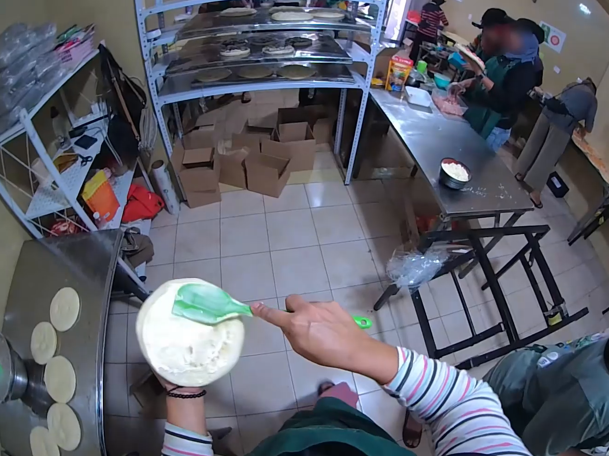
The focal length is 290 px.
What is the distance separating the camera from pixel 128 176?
4.307 ft

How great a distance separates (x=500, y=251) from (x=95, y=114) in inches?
99.67

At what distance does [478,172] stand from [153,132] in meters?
1.547

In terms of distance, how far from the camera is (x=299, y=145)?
73.88 inches

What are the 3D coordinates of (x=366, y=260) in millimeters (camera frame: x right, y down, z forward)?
(361, 186, 1616)

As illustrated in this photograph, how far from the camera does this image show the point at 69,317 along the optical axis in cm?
63.1

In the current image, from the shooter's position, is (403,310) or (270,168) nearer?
(403,310)

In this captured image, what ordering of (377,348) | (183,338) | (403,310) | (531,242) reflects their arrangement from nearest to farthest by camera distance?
1. (377,348)
2. (183,338)
3. (531,242)
4. (403,310)

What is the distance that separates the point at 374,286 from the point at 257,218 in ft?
2.743

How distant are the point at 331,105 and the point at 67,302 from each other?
248.9cm

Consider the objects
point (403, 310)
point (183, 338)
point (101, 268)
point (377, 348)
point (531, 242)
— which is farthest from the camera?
point (403, 310)

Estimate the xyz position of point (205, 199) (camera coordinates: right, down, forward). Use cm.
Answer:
(-64.2, -18.9, 176.9)

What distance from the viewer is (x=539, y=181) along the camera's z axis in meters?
1.938

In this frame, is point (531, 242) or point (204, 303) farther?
point (531, 242)

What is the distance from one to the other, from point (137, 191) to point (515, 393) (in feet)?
6.312

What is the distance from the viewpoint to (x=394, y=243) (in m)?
1.730

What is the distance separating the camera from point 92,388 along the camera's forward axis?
0.535m

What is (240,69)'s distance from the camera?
136.3cm

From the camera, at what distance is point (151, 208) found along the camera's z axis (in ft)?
5.027

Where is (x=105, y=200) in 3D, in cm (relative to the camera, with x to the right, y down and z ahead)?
(-93.9, -14.3, 109.4)

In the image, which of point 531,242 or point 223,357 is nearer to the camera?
point 223,357

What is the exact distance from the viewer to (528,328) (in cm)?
133.3

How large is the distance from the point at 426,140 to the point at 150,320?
51.98 inches
